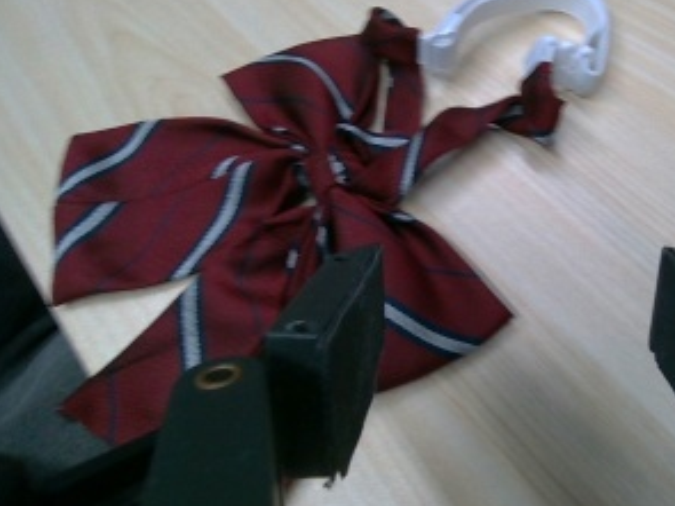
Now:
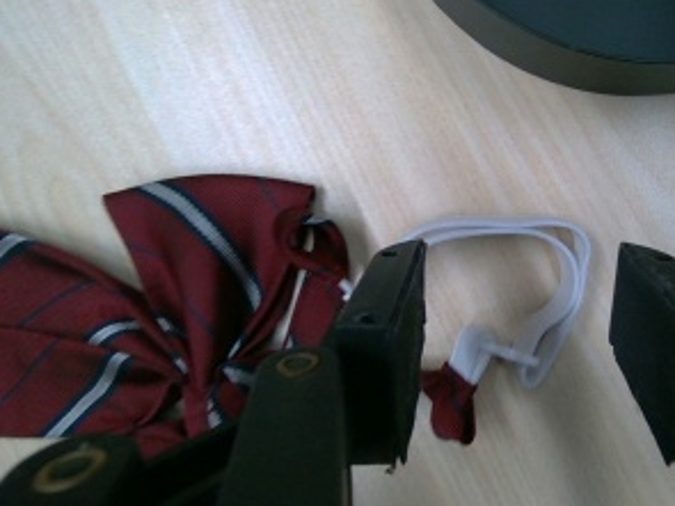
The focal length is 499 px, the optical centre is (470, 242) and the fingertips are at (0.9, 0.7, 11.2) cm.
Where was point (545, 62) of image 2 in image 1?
out of view
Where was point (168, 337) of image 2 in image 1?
[284, 133]
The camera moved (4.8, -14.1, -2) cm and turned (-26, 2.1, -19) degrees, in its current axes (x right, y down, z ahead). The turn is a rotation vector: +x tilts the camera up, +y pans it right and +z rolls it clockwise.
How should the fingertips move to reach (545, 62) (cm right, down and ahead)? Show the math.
Match in image 1: out of view, so can't triangulate
Estimated depth ≈ 12.7 cm
Right of the camera = (x − centre x) × depth ÷ focal length = (545 − 470) × 12.7 ÷ 499 = 1.9 cm
Down from the camera = (y − centre y) × depth ÷ focal length = (62 − 242) × 12.7 ÷ 499 = -4.6 cm
From the fingertips = (right, down, depth) − fingertips = (1.9, -4.6, 12.7) − (0.9, 0.7, 11.2) = (1.0, -5.3, 1.5) cm
Would closing now pinch that exact spot? no
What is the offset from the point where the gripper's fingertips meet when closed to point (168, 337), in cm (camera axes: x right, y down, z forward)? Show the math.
Match in image 1: (284, 133)
Lens distortion: small
Without the rotation = (284, 133) rotated by (26, -2.1, 19) degrees = (311, -237)
Disparity in y = -237 − 337 = -574 px
Pixels from centre = -237 − 242 = -479 px
Depth = (focal length × move down − pixels from centre × move ahead) ÷ disparity = (499 × (-14.1) − (-479) × (-2)) ÷ (-574) = (-7035.9 − 958) ÷ (-574) = -7993.9 ÷ (-574) = 13.9 cm
Right of the camera = (x − centre x) × depth ÷ focal length = (168 − 470) × 13.9 ÷ 499 = -8.4 cm
Down from the camera = (y − centre y) × depth ÷ focal length = (337 − 242) × 13.9 ÷ 499 = 2.6 cm
From the fingertips = (right, down, depth) − fingertips = (-8.4, 2.6, 13.9) − (0.9, 0.7, 11.2) = (-9.3, 1.9, 2.7) cm
Would closing now pinch that exact spot? no
